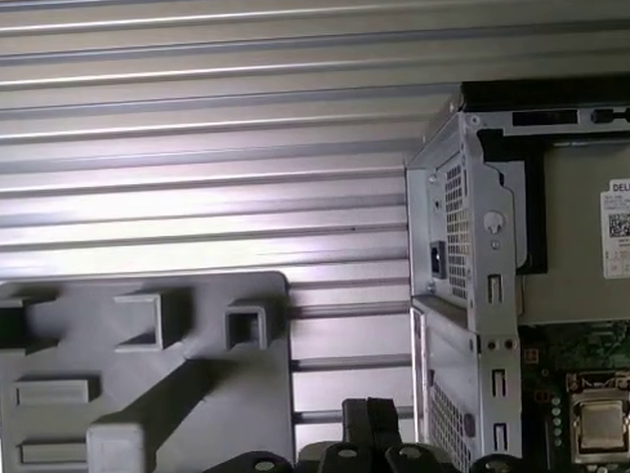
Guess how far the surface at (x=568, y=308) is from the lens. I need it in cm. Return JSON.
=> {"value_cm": 21.4}
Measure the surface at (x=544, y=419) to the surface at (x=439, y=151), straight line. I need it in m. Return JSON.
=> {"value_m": 0.210}
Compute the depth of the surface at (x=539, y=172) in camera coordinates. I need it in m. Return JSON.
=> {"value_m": 0.205}
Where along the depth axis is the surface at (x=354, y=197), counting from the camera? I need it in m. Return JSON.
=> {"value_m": 0.374}
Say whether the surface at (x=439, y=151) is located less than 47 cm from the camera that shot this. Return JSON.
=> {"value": true}
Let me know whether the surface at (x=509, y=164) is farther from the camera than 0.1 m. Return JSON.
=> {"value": true}
